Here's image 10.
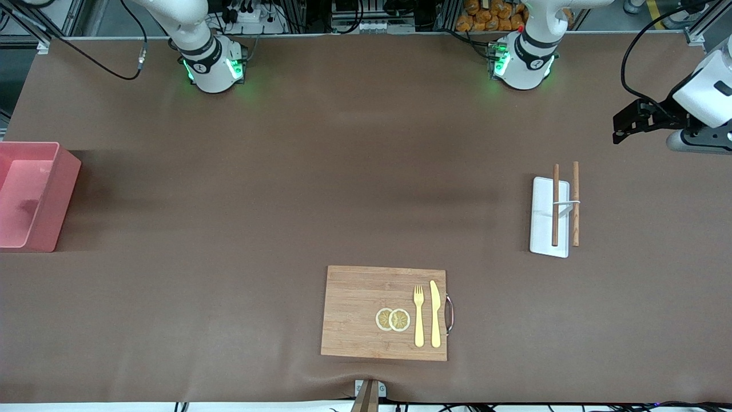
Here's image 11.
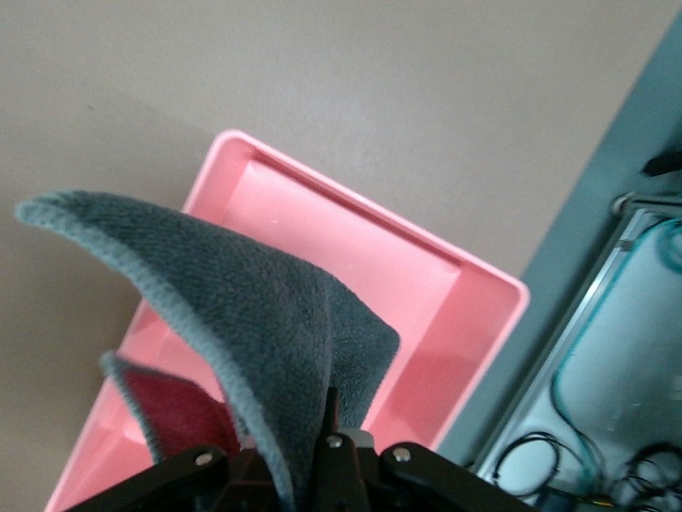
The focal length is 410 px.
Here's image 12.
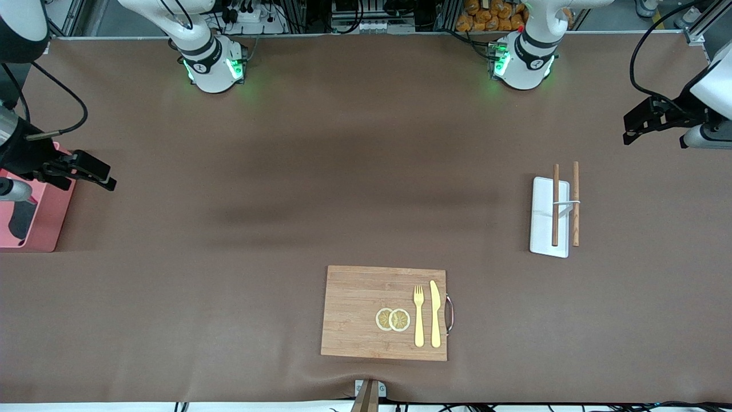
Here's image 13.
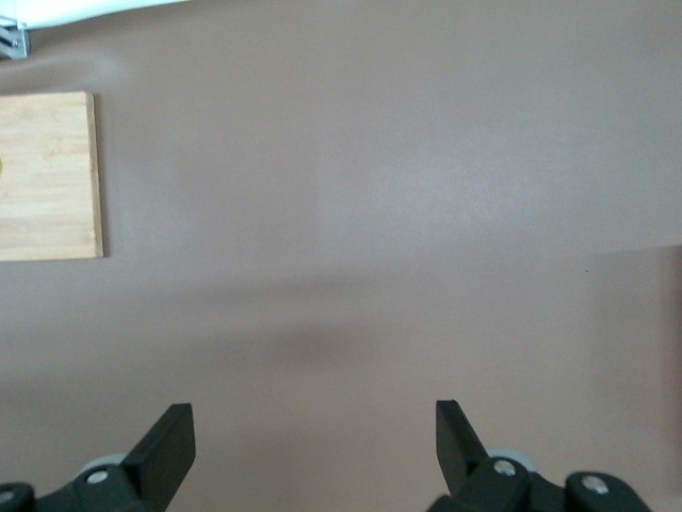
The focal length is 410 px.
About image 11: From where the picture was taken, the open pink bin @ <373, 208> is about two hundred ninety-nine millimetres away.
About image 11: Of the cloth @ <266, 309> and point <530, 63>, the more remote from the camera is point <530, 63>.
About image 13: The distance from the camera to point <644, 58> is five hundred twenty-two millimetres.
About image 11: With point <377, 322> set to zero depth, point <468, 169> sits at one hundred sixty millimetres.
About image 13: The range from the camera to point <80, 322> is six hundred eighteen millimetres.
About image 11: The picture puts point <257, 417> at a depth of ninety-seven millimetres.
